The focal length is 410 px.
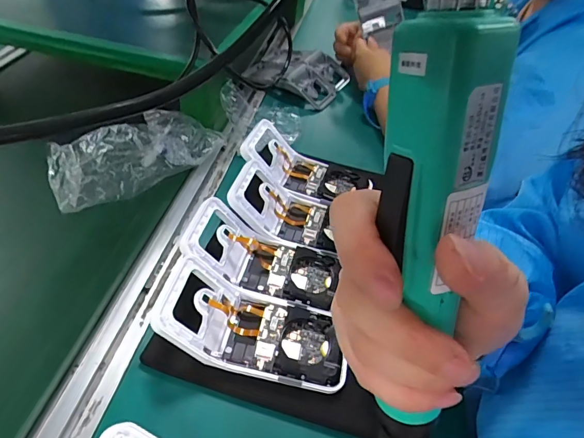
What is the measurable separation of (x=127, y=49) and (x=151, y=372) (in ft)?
1.279

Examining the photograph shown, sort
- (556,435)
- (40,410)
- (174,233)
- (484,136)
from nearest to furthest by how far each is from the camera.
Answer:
(484,136) < (556,435) < (40,410) < (174,233)

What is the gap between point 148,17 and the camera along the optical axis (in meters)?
0.683

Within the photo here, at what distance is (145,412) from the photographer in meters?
0.336

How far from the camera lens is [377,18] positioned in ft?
2.357

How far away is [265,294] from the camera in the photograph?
40.8 centimetres

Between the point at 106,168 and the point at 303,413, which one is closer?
the point at 303,413

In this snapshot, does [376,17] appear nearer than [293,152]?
No

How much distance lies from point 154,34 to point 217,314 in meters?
0.560

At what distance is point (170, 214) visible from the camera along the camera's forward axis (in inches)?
19.75

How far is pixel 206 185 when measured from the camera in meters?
0.555

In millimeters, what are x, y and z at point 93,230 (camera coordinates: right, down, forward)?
(-241, 13, 497)

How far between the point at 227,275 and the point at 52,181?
25.7cm

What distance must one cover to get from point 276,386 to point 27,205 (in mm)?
366

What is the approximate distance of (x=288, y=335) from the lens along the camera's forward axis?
37.7cm

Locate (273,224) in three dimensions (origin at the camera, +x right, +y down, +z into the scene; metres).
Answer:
(-0.021, 0.007, 0.466)

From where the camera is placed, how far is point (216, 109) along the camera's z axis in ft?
1.939

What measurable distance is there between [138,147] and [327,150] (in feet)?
0.923

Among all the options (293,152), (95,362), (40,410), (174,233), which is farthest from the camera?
(293,152)

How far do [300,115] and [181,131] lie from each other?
222 millimetres

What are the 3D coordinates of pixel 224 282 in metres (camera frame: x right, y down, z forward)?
(-0.065, 0.062, 0.396)

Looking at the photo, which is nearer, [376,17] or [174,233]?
[174,233]

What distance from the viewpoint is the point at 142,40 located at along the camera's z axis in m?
0.753
